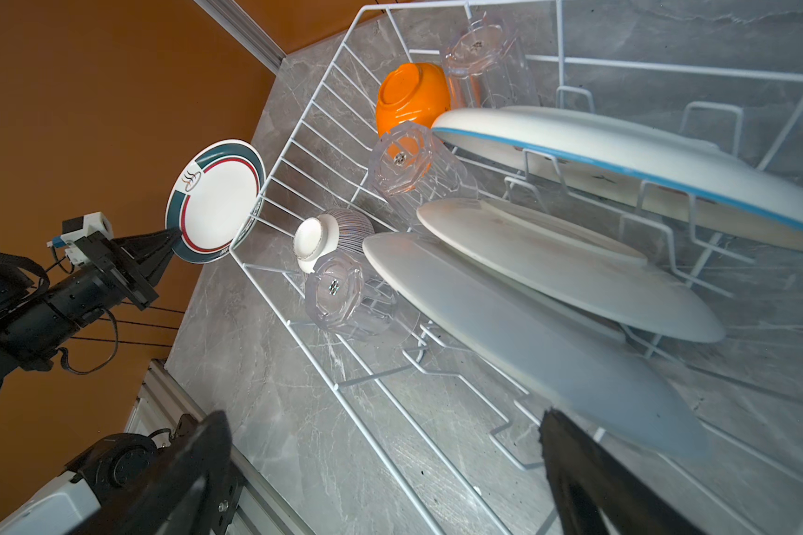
With respect to the gripper, is the cream-backed plate at (x=610, y=153) located on the left or on the right? Right.
Which side of the fingers is the orange bowl at (x=415, y=98) on, and how far over? 3.8 centimetres right.
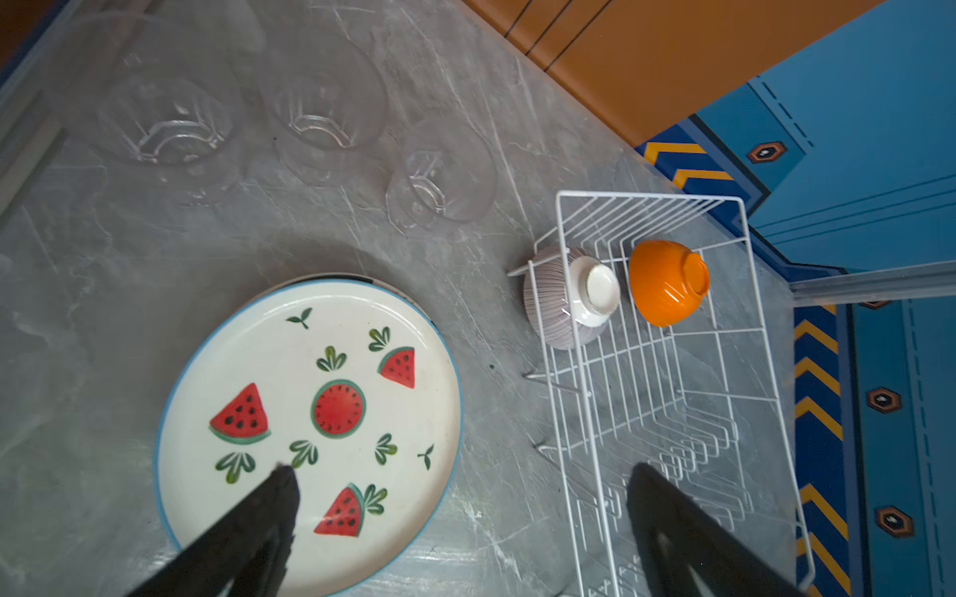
With respect to the gripper, is the orange bowl at (x=668, y=270) located on the left or on the right? Right.
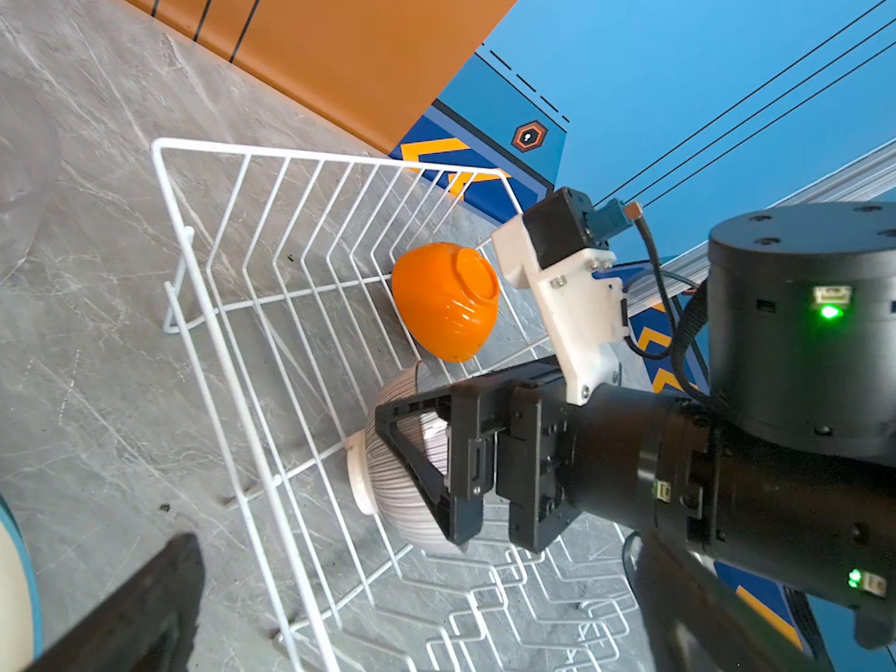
With respect to the gripper, is the orange bowl at (x=446, y=289) located on the left or on the right? Right.
